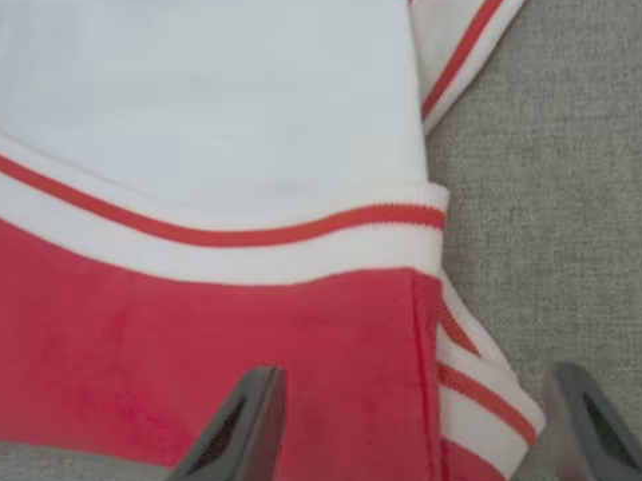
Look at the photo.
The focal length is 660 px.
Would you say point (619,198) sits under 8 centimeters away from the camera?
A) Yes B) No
B) No
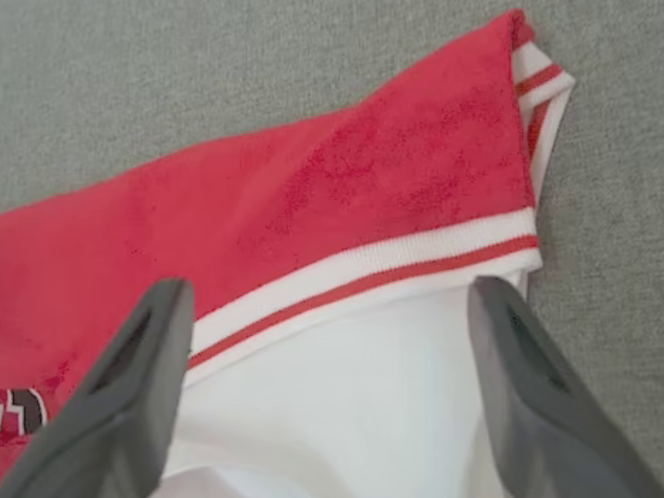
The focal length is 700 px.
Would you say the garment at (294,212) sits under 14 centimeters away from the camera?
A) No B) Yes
A) No
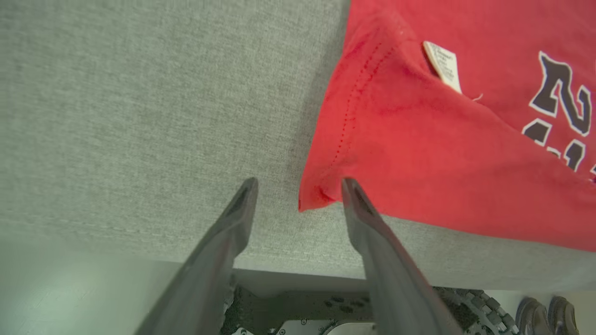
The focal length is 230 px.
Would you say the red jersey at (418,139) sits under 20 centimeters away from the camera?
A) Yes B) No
A) Yes
